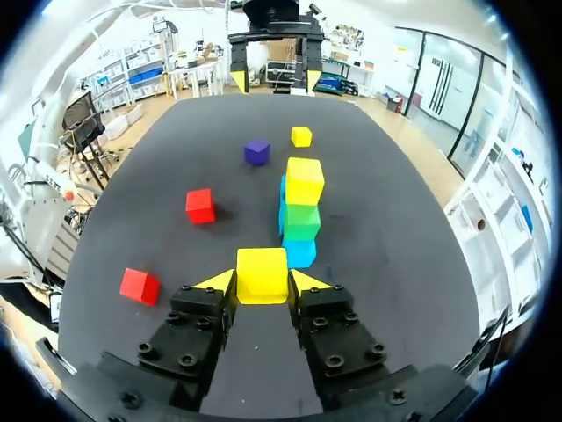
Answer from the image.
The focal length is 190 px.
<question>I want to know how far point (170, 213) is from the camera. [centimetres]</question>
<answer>23.2 cm.</answer>
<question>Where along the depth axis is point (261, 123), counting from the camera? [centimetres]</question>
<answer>40.8 cm.</answer>
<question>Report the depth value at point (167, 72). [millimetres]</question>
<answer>2790 mm.</answer>
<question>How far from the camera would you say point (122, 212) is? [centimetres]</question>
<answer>22.6 cm.</answer>
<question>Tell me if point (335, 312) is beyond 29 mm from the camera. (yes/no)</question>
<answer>Yes.</answer>
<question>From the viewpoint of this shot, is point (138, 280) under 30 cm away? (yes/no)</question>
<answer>Yes.</answer>
